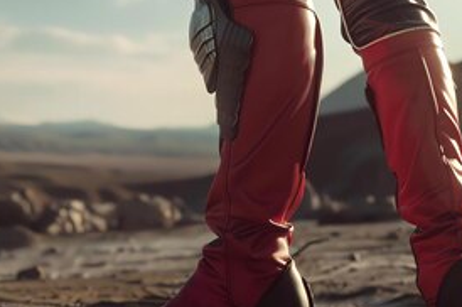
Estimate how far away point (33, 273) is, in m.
4.453
